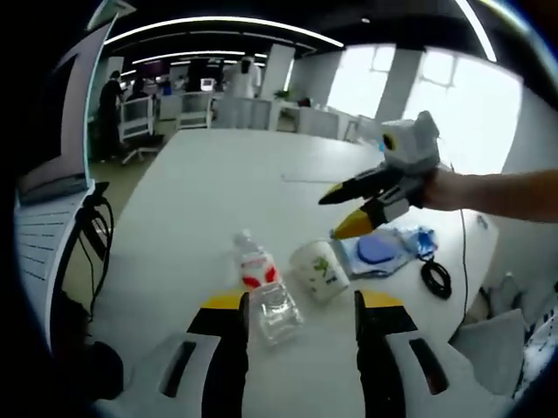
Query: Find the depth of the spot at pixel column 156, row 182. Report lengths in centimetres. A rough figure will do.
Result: approximately 40 cm
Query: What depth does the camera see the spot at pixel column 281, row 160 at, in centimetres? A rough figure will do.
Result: approximately 66 cm
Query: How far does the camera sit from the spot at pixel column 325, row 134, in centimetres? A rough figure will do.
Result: approximately 165 cm
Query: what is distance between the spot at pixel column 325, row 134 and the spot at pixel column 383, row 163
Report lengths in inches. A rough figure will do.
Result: approximately 61 in
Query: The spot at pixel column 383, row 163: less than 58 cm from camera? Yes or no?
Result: yes
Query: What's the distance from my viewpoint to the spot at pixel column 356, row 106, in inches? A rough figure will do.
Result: approximately 125 in
